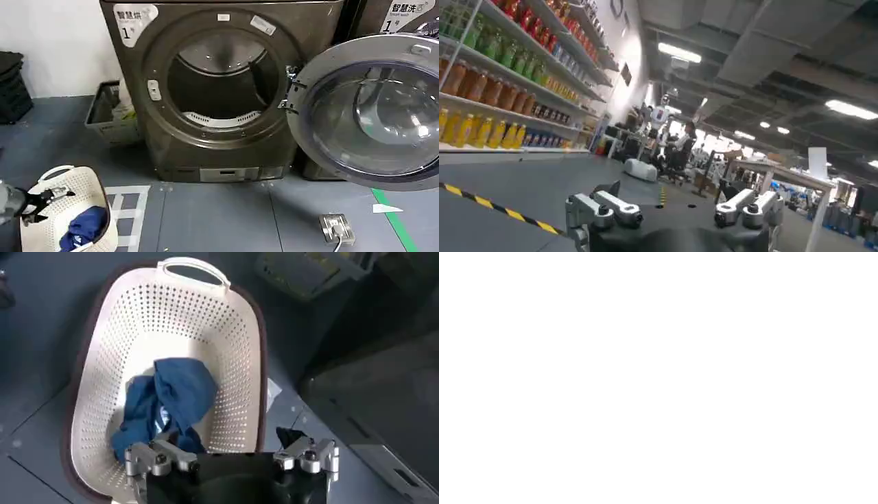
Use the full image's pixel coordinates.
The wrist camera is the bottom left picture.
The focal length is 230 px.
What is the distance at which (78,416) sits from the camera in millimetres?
333

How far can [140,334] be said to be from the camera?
581 millimetres

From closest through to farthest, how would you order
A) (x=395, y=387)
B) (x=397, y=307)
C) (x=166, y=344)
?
(x=395, y=387)
(x=166, y=344)
(x=397, y=307)

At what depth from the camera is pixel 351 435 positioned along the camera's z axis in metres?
0.631

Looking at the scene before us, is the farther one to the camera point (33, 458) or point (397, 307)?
point (397, 307)

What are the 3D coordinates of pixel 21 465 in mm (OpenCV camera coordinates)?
(-411, 183, 471)

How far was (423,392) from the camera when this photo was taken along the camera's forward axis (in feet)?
1.295

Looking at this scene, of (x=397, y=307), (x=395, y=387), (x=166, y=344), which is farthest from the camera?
(x=397, y=307)

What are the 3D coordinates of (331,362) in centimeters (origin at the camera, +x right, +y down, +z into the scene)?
(29.4, -4.1, 58.6)

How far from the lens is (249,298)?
45.0cm

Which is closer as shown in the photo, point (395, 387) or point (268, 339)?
point (395, 387)

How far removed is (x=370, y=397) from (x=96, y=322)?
0.560 metres

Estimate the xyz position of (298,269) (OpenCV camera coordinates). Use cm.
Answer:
(24.4, -32.9, 67.9)

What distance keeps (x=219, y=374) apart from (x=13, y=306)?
0.537 m

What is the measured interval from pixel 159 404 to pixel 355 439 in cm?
54.2

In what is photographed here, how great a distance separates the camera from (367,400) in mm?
499

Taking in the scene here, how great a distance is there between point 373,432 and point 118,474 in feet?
1.926

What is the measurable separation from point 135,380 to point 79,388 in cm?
20.4

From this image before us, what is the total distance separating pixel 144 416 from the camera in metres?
0.489

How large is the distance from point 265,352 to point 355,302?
68.0 cm

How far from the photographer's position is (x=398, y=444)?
522 millimetres

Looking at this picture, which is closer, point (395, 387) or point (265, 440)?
point (395, 387)

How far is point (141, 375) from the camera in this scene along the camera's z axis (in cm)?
57.0
